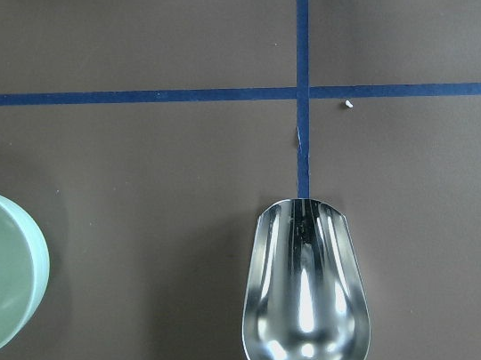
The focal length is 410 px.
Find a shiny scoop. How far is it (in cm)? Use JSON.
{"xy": [306, 329], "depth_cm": 32.3}
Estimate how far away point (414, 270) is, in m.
0.347
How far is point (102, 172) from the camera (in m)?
0.358
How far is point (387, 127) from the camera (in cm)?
34.5
